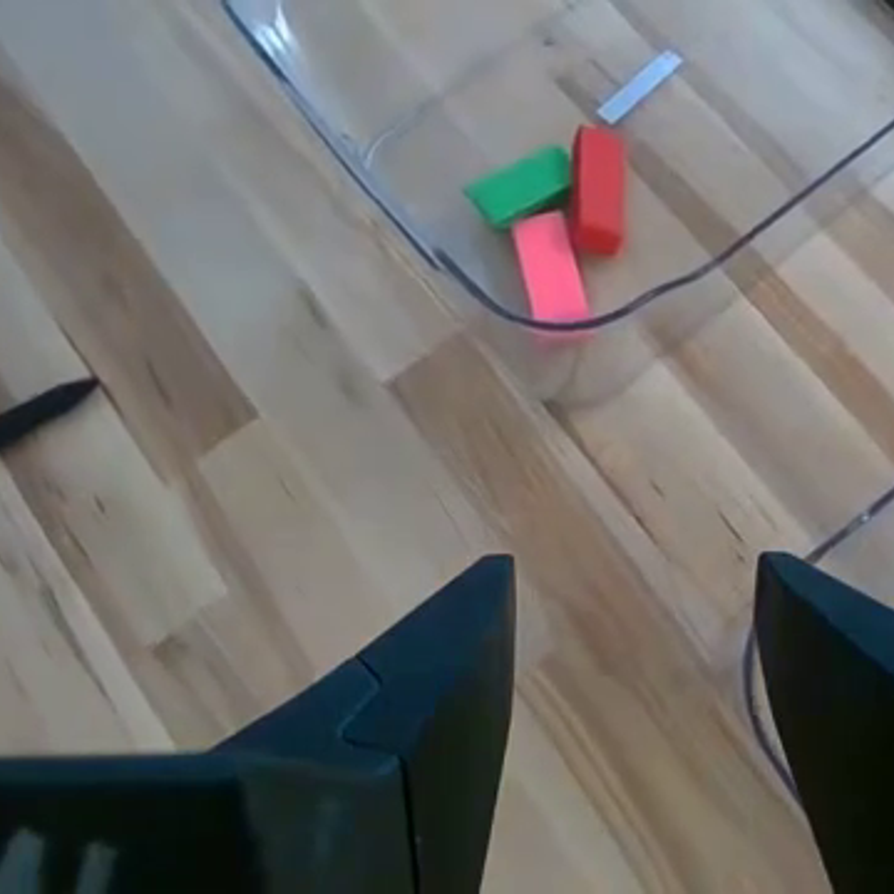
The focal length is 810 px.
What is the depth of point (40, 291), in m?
0.33
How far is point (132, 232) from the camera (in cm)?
33.2
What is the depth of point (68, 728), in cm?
28.3
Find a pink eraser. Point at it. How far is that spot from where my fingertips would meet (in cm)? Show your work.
Where the fingertips would meet: pixel (646, 589), depth ≈ 10.9 cm
Pink eraser: pixel (550, 274), depth ≈ 31.7 cm
Ahead = object depth - fingertip depth = 31.7 - 10.9 = 20.8 cm
Right of the fingertips ≈ -1.8 cm
Down from the fingertips ≈ -8.8 cm
Straight-line distance = sqrt(ahead^2 + right^2 + down^2) = sqrt(20.8^2 + (-1.8)^2 + (-8.8)^2) = 22.7 cm
